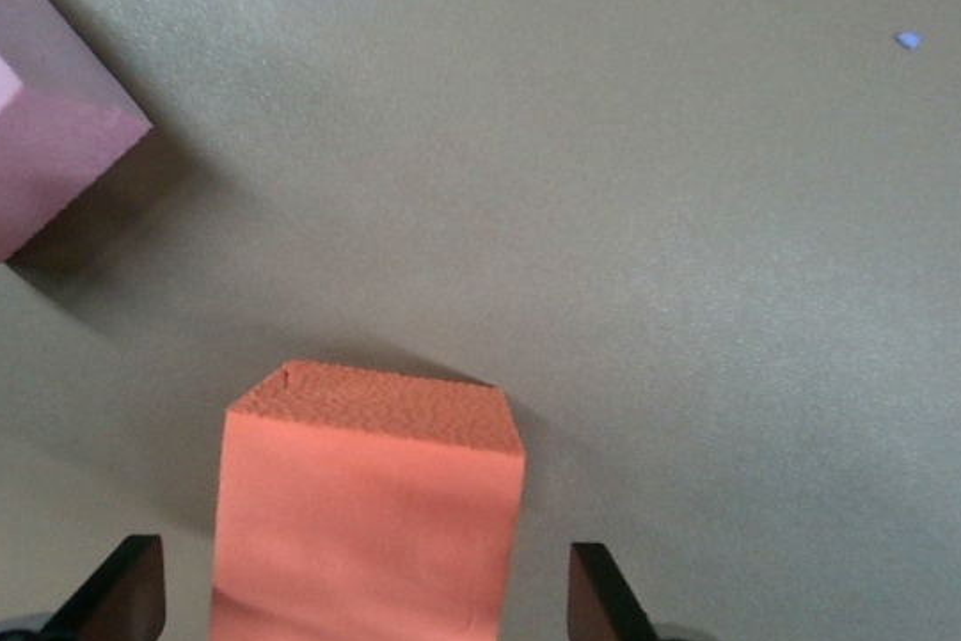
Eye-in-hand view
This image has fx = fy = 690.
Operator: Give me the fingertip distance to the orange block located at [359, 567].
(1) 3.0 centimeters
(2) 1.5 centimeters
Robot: 1
